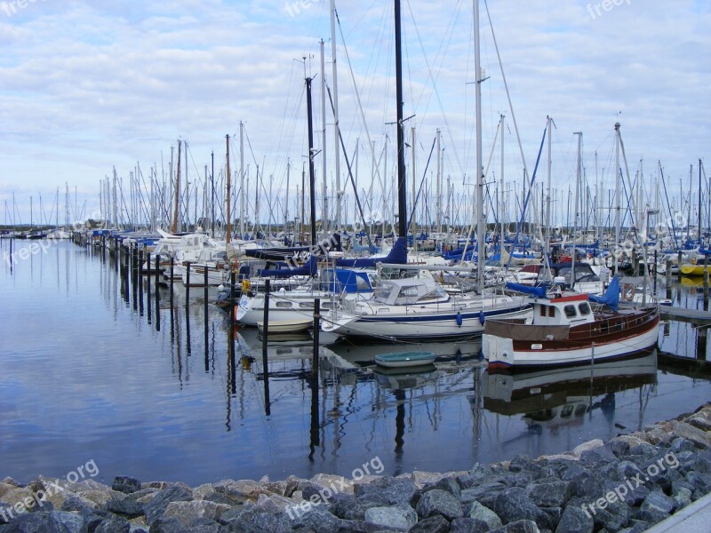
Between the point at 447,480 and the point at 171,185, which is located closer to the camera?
the point at 447,480

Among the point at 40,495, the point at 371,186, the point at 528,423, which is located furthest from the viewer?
the point at 371,186

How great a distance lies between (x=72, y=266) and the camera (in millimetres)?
66250

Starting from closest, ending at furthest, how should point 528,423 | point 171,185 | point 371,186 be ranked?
point 528,423 < point 371,186 < point 171,185

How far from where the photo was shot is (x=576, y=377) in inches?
803

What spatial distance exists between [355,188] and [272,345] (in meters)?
10.7

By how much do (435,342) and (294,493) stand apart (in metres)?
15.2

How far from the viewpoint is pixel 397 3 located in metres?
27.3

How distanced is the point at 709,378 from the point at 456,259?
24.1 meters

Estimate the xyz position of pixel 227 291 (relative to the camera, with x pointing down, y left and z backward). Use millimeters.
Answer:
(1399, 7043, -35469)

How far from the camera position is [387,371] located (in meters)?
21.1

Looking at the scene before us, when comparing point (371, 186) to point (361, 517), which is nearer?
point (361, 517)

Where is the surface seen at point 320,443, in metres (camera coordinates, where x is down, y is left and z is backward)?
(4.01, 0.79, -14.52)

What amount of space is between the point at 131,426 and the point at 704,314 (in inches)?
853

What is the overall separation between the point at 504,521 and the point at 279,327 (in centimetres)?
1950

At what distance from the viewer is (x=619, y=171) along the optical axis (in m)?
35.7

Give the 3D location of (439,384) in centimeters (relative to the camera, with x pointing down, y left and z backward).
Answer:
(365, -260, -1989)

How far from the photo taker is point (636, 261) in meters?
52.2

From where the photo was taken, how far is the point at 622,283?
110 ft

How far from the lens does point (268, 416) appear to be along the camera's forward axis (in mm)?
16562

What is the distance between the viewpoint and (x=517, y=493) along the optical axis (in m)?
8.98

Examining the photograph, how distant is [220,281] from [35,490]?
32.3 meters

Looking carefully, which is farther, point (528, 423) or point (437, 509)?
point (528, 423)
